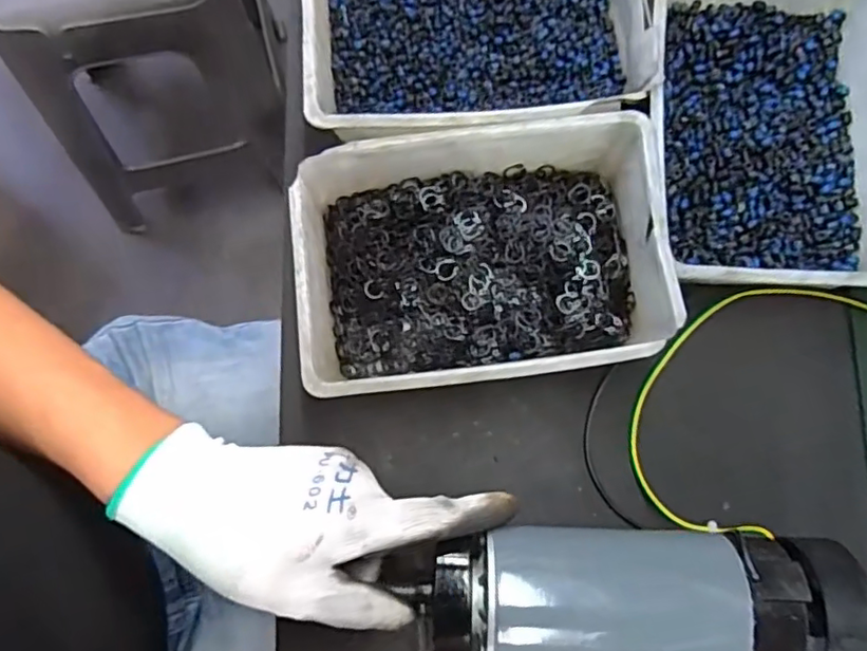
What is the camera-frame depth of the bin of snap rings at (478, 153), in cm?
37.6
